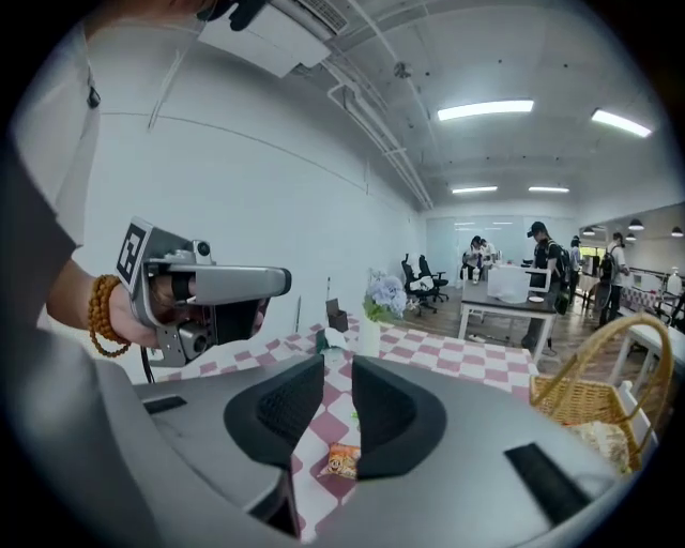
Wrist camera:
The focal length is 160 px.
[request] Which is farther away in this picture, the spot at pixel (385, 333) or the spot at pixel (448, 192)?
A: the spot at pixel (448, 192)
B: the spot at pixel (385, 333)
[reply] A
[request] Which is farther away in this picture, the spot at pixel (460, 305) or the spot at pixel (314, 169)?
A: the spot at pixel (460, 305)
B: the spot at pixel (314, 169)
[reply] A
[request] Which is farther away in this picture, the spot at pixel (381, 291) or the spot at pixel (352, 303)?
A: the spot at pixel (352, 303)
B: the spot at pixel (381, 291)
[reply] A
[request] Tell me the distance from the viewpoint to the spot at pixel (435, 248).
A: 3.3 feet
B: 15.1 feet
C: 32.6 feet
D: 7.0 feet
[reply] B
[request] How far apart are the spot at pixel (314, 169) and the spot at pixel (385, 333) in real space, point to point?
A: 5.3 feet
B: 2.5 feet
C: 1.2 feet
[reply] A
